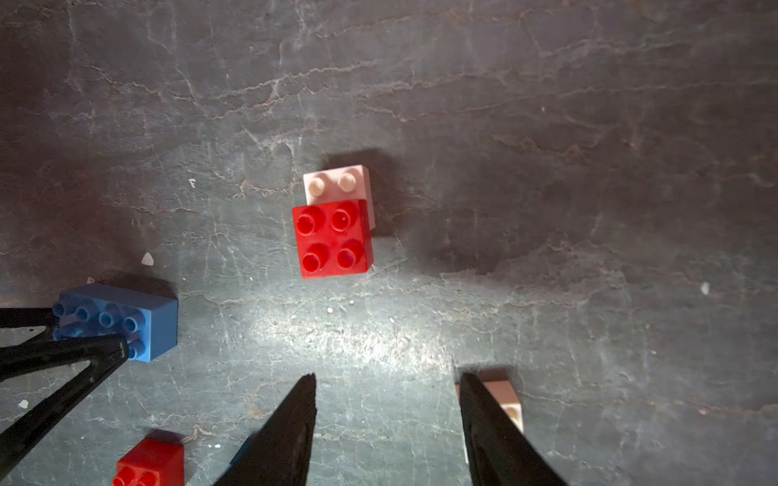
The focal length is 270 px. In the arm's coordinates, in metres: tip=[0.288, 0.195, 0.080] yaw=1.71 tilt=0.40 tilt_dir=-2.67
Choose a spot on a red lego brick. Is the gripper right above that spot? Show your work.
Red lego brick: pixel (330, 225)
Spot straight below the gripper: (402, 318)
Error right in the image ≈ -0.030 m
Error up in the image ≈ 0.054 m
Image right, in the arm's axes = (cos(yaw), sin(yaw)) = (cos(1.71), sin(1.71)) = (-0.139, 0.990)
Image up, in the arm's axes = (-sin(yaw), cos(yaw)) = (-0.990, -0.139)
Move = error right · image right + error up · image up = -0.030 · (-0.139, 0.990) + 0.054 · (-0.990, -0.139) = (-0.049, -0.037) m
Goal = tip + move = (0.288, 0.195) + (-0.049, -0.037) = (0.239, 0.158) m
Length of the move = √((-0.049)² + (-0.037)²) = 0.061 m
Lined up (within 0.02 m)? 0.061 ≥ 0.02, so no
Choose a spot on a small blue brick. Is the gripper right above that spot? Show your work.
Small blue brick: pixel (95, 309)
Spot straight below the gripper: (402, 318)
Error right in the image ≈ -0.186 m
Error up in the image ≈ 0.003 m
Image right, in the arm's axes = (cos(yaw), sin(yaw)) = (cos(1.71), sin(1.71)) = (-0.139, 0.990)
Image up, in the arm's axes = (-sin(yaw), cos(yaw)) = (-0.990, -0.139)
Move = error right · image right + error up · image up = -0.186 · (-0.139, 0.990) + 0.003 · (-0.990, -0.139) = (0.023, -0.185) m
Goal = tip + move = (0.288, 0.195) + (0.023, -0.185) = (0.311, 0.010) m
Length of the move = √(0.023² + (-0.185)²) = 0.186 m
Lined up (within 0.02 m)? 0.186 ≥ 0.02, so no
